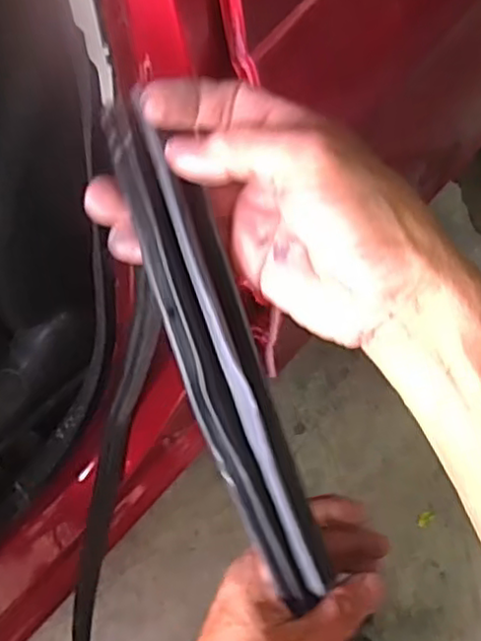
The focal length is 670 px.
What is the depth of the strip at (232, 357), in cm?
33.0
